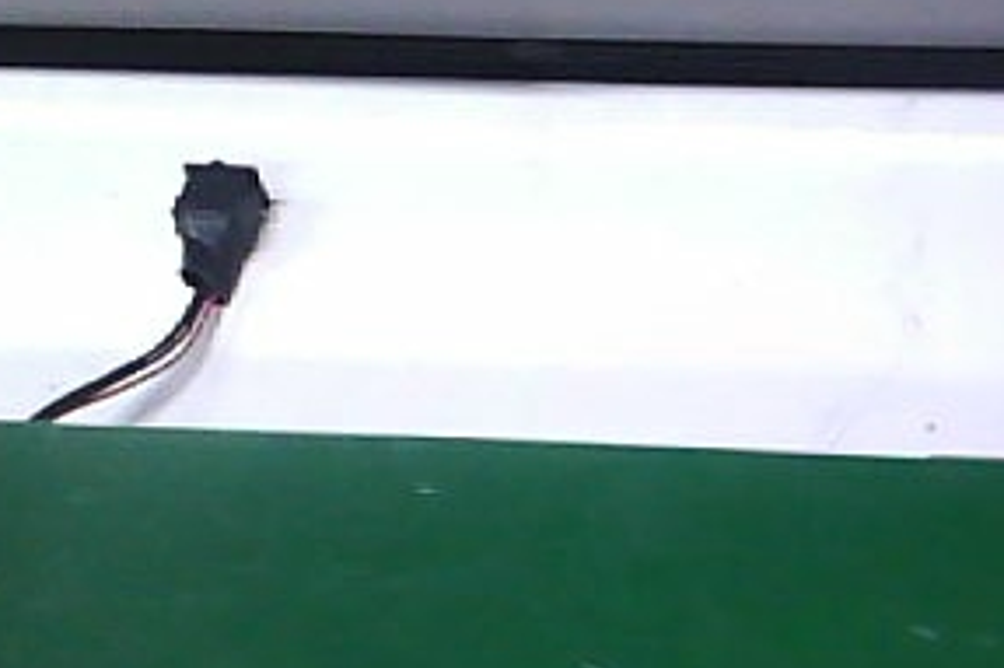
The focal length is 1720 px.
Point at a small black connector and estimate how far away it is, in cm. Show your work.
Position in the image: (225, 201)
Endpoints: (172, 215), (255, 240)
Apparent span = sqrt((255 - 172)^2 + (240 - 215)^2) = 87 px
Physical span: about 2.2 cm
Distance from the camera = focal length * physical span / apparent span = 1720 * 2.2 / 87 = 43.5 cm
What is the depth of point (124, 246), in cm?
48.2
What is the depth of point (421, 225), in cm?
47.7
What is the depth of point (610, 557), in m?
0.33
